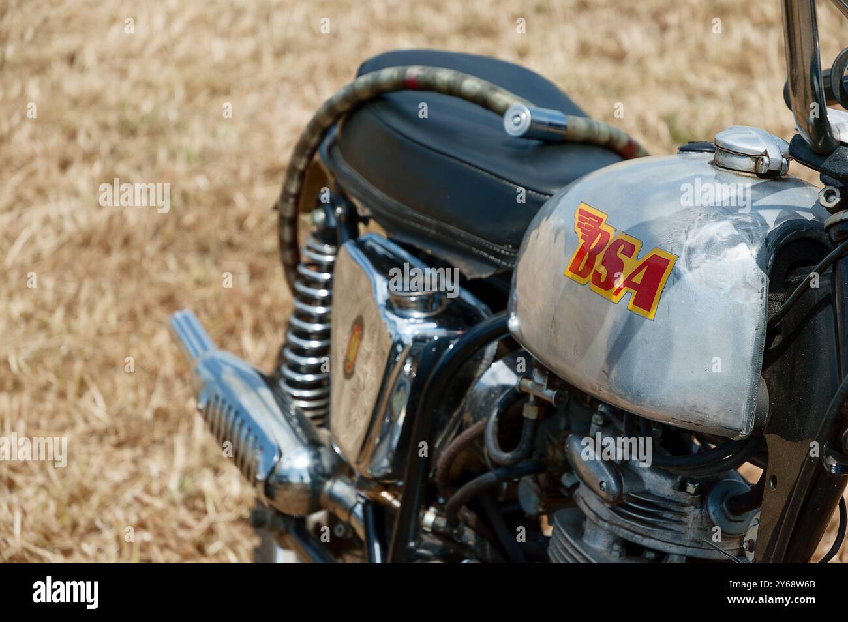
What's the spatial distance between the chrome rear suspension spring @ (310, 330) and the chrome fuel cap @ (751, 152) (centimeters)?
79 centimetres
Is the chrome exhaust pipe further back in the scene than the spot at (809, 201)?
yes
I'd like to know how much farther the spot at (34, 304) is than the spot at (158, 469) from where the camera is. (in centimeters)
38 centimetres
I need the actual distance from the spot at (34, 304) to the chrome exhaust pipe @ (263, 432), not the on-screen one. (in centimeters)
97 centimetres
